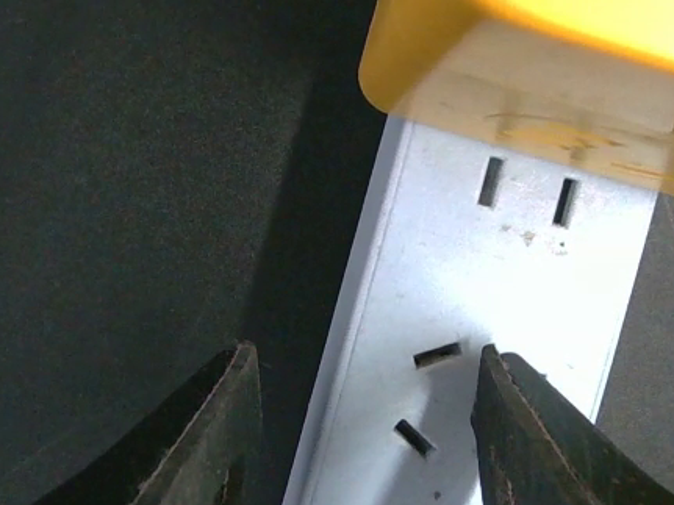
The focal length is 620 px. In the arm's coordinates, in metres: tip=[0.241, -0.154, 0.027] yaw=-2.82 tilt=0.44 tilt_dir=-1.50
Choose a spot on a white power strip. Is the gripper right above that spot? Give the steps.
White power strip: pixel (485, 246)
Spot straight below the gripper: (368, 385)
Error right in the image ≈ 0.017 m
Error up in the image ≈ 0.022 m
Image right, in the arm's axes = (cos(yaw), sin(yaw)) = (cos(-2.82), sin(-2.82)) = (-0.949, -0.316)
Image up, in the arm's axes = (-sin(yaw), cos(yaw)) = (0.316, -0.949)
Move = error right × image right + error up × image up = 0.017 × (-0.949, -0.316) + 0.022 × (0.316, -0.949) = (-0.009, -0.026) m
Target = tip + move = (0.241, -0.154) + (-0.009, -0.026) = (0.232, -0.180) m
Distance to move = √((-0.009)² + (-0.026)²) = 0.028 m
Lined up (within 0.02 m)? 0.028 ≥ 0.02, so no
